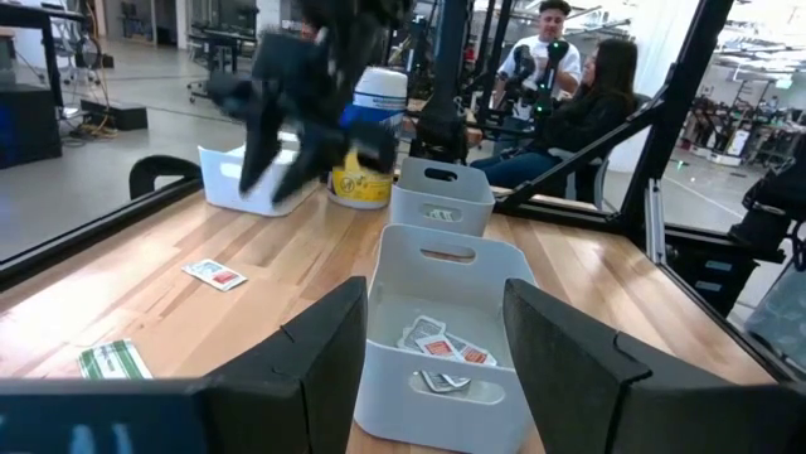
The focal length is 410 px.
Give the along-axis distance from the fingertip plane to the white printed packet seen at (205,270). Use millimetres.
about 292 mm

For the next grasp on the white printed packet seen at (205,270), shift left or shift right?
left

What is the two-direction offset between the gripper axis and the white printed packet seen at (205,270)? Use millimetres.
223 mm left and 131 mm down

